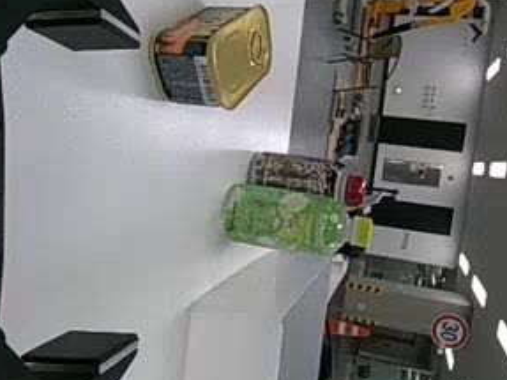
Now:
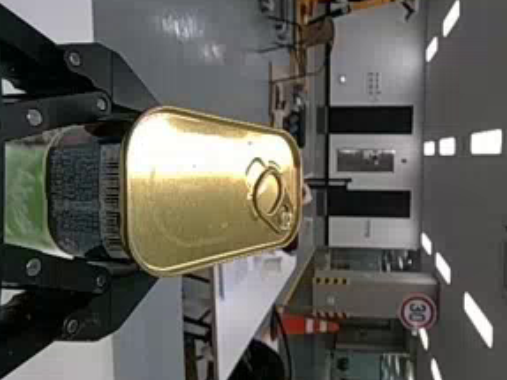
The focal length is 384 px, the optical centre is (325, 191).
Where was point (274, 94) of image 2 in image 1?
[336, 102]
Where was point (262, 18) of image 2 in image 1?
[334, 30]
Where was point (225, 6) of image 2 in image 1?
[304, 18]
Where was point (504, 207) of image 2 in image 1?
out of view
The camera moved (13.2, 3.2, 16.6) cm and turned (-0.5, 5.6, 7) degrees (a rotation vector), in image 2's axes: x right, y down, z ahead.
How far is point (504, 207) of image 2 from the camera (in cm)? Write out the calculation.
Same point in image 1: out of view, so can't triangulate
Depth by eye ≈ 429.7 cm
